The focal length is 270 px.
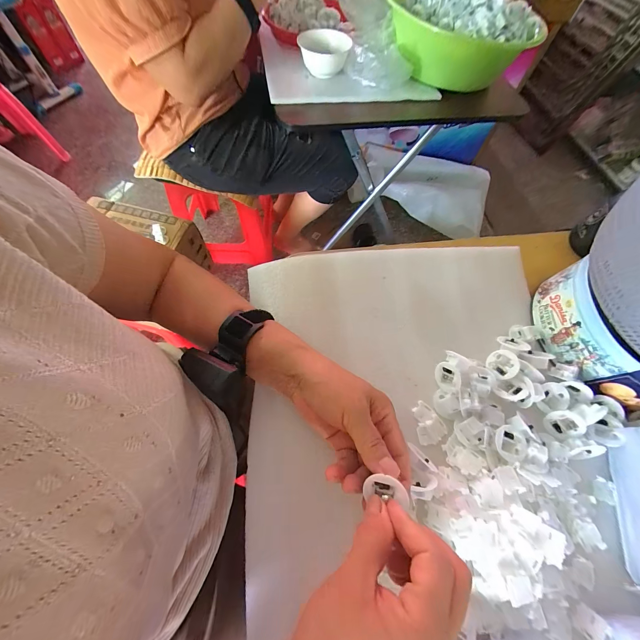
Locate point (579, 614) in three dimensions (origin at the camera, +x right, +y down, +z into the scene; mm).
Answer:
(217, 246, 227)

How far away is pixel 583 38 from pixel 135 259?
2467mm

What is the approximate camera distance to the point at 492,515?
23.1cm

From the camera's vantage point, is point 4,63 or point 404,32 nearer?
point 404,32

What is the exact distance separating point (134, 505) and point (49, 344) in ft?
0.388

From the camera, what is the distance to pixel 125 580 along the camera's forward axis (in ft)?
0.552

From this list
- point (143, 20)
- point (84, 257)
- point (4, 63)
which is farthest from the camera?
point (4, 63)

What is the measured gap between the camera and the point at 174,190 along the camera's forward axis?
89.1 cm

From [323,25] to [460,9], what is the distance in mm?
300

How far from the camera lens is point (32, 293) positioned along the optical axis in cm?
15.8

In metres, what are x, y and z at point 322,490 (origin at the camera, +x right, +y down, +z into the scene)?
(0.003, 0.168, 0.268)

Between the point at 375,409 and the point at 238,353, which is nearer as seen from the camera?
the point at 375,409

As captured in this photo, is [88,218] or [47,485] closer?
[47,485]

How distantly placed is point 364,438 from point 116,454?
0.171 m

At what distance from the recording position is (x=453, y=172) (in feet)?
4.307

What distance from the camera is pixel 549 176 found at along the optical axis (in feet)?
5.243

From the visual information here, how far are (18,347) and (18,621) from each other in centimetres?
13.1

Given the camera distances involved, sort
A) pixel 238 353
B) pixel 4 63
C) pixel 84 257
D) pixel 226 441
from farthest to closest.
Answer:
pixel 4 63, pixel 226 441, pixel 238 353, pixel 84 257

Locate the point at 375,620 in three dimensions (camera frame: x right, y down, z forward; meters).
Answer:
(0.029, 0.155, 0.140)

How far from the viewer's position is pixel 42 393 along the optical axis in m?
0.145

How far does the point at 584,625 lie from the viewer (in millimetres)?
222

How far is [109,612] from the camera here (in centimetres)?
15.6

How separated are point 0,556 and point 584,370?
0.477 meters
